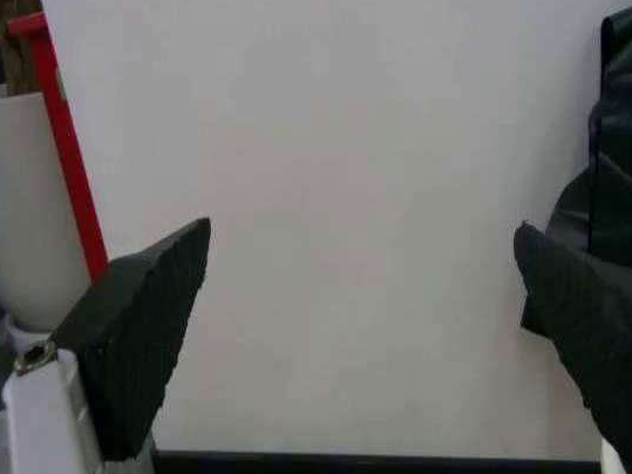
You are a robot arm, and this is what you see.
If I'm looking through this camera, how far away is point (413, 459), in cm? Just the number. 52.0
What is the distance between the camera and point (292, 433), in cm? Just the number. 54.6
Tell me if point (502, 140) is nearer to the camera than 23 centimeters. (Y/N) N.
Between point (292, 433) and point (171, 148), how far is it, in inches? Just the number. 13.2
